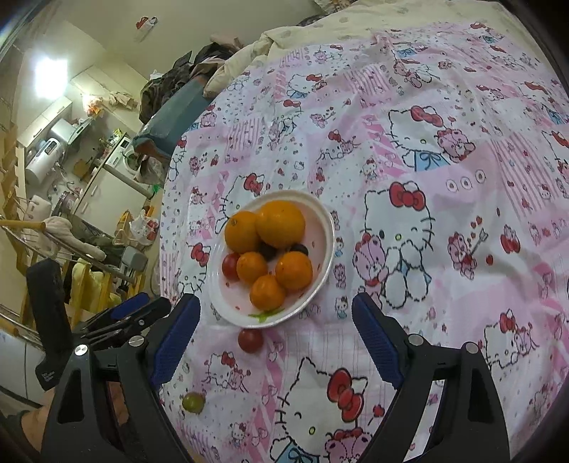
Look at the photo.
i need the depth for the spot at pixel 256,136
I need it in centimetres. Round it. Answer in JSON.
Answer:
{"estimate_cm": 47}
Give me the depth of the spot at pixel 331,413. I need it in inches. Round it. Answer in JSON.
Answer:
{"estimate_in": 6}
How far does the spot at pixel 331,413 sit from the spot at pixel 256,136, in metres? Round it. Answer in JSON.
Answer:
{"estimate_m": 0.52}
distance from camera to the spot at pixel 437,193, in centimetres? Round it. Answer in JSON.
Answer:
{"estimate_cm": 19}
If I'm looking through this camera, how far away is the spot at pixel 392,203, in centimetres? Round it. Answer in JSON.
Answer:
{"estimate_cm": 21}
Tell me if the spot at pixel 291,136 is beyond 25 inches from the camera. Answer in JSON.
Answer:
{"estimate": false}
